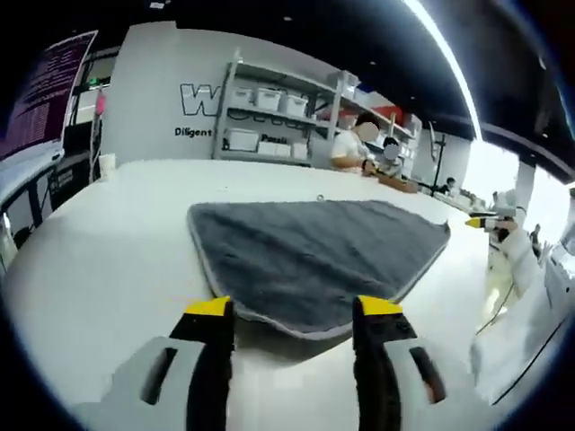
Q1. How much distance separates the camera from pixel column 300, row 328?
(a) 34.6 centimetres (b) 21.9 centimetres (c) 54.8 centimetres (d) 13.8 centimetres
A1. d

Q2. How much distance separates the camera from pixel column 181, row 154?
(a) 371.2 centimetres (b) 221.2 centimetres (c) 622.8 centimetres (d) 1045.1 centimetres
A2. b

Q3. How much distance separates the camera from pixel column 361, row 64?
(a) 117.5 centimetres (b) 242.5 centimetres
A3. b

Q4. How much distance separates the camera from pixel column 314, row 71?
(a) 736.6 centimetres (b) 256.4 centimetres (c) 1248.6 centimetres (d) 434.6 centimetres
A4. b

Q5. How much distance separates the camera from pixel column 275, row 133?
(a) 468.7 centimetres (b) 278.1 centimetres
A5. b

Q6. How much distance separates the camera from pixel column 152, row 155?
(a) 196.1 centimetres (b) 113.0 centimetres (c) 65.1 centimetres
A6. a

